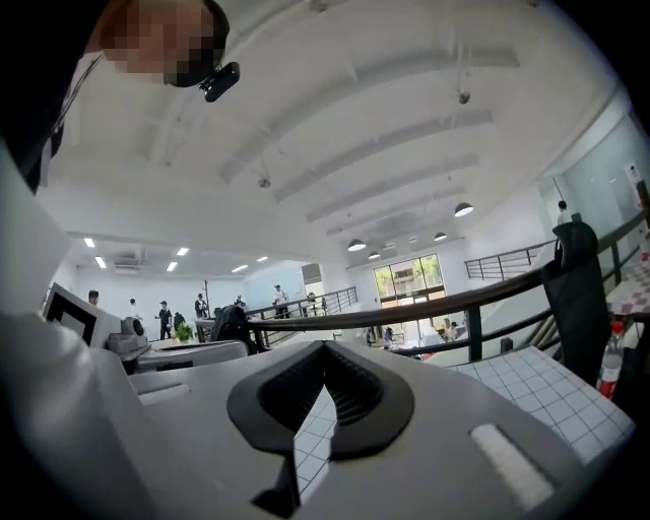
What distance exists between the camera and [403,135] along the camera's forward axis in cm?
228.1

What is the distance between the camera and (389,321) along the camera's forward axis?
2.209ft

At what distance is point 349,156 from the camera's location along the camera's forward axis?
108.56 inches

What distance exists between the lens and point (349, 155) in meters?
2.753

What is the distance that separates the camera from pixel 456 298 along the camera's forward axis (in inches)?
21.51

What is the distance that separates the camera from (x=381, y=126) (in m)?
2.143

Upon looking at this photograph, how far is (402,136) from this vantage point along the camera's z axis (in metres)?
2.293

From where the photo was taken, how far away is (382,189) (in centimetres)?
377.4
